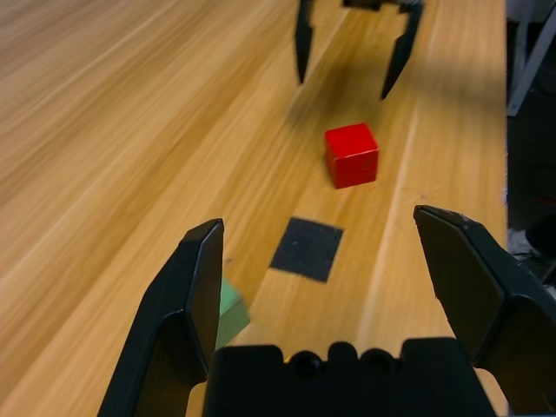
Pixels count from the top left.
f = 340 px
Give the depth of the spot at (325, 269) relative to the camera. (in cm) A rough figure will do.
27
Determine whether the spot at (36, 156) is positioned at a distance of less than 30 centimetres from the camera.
no
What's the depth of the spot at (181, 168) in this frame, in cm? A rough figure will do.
37
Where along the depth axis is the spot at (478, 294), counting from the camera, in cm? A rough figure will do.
8
